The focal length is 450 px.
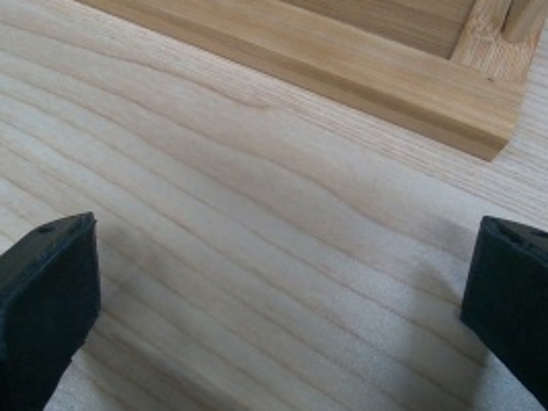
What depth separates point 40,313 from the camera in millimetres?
64

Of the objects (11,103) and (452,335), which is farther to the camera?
(11,103)

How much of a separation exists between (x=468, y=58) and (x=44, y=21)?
13.1cm

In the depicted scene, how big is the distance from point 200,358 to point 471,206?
7.7 cm

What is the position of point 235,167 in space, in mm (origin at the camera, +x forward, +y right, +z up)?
(119, -11, 10)

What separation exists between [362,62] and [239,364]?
8.6 centimetres

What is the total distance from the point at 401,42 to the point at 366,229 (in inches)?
2.44

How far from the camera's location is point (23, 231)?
105 mm

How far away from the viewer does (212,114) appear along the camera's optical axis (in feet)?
0.417

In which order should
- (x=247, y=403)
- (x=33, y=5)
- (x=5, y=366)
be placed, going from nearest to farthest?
1. (x=5, y=366)
2. (x=247, y=403)
3. (x=33, y=5)

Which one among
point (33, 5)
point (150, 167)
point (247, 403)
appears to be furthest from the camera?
point (33, 5)

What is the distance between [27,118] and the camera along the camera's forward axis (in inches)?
4.82

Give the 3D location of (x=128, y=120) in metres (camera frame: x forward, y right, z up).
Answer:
(0.124, -0.041, 0.024)

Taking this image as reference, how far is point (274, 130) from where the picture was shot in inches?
4.94

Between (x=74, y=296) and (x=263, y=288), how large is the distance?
0.043 metres

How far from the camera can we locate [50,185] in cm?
11.2

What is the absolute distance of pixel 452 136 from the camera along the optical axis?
12.4 centimetres

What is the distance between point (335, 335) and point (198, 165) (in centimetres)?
5.5

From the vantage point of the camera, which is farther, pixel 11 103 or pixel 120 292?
pixel 11 103

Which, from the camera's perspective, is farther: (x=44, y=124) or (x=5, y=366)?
(x=44, y=124)

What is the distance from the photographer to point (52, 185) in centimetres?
11.2

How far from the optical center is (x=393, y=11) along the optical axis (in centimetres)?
14.4

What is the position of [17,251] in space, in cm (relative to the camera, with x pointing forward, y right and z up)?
(6.9, -4.2, -0.7)
